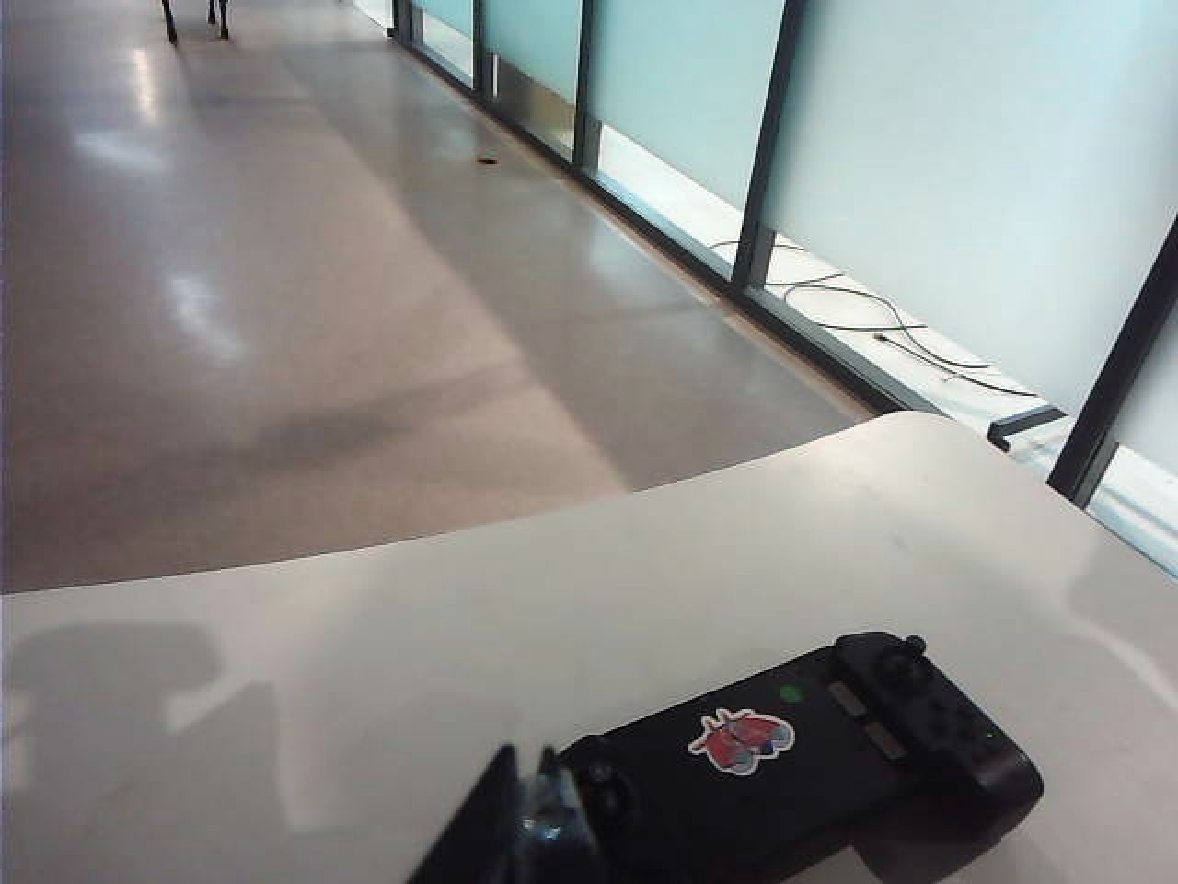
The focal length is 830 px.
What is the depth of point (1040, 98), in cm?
152.3
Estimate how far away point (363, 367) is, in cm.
197.8
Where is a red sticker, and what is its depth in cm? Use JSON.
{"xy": [746, 737], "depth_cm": 38.4}
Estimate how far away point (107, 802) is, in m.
0.359
